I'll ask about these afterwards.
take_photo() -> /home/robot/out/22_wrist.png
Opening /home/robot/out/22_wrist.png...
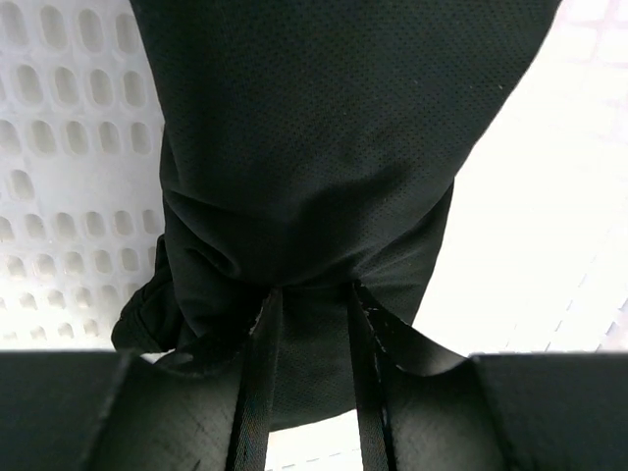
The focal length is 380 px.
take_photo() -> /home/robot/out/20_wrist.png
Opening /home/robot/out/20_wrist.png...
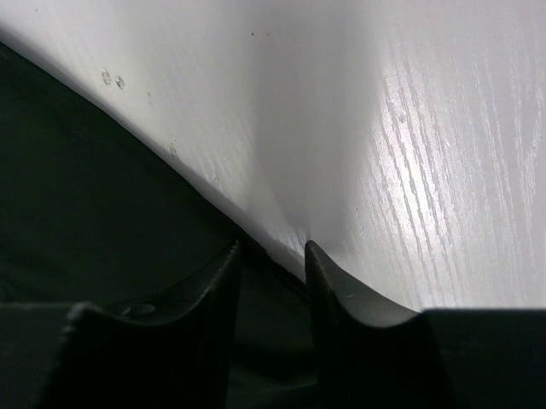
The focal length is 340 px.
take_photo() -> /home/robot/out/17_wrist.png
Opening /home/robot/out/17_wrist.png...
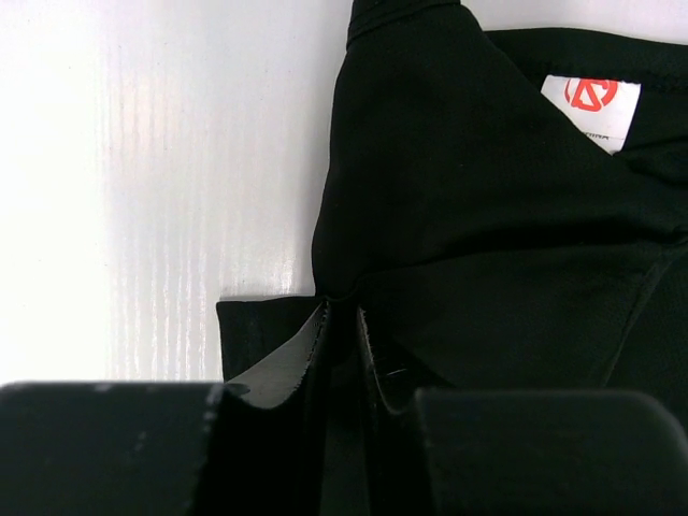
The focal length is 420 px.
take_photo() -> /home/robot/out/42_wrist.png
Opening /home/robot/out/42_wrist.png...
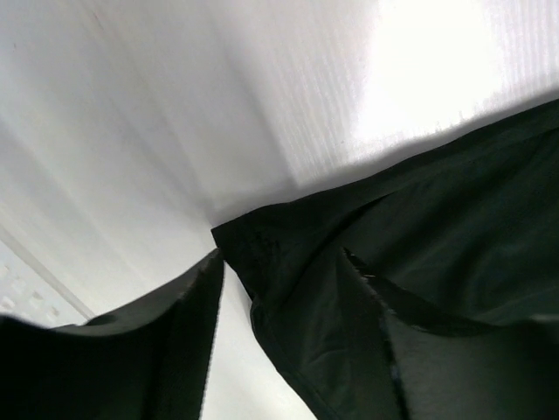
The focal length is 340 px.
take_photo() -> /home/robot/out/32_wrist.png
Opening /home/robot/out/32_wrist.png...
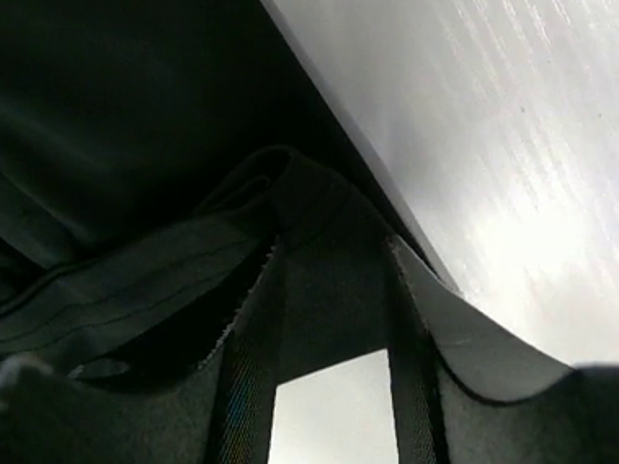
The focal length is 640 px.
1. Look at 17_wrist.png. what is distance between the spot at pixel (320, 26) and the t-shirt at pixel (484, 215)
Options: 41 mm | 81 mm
81 mm
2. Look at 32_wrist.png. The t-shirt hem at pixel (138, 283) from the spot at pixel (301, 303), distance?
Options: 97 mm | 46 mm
46 mm
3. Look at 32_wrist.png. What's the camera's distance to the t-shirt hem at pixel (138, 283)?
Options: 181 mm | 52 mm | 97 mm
181 mm
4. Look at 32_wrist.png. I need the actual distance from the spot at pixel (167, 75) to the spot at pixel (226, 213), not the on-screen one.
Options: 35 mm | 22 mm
35 mm
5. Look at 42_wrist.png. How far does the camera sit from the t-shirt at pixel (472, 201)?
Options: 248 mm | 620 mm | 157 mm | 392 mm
157 mm
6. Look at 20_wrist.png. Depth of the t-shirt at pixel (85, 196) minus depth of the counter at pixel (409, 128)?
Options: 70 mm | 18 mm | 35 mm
35 mm
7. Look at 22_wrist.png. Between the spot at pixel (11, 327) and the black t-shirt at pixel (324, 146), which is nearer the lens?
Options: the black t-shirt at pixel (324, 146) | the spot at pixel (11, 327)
the black t-shirt at pixel (324, 146)
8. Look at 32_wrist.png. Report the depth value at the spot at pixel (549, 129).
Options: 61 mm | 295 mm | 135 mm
135 mm
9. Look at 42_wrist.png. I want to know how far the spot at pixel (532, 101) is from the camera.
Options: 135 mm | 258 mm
135 mm
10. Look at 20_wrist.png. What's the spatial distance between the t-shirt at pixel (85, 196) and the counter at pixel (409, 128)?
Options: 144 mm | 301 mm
144 mm
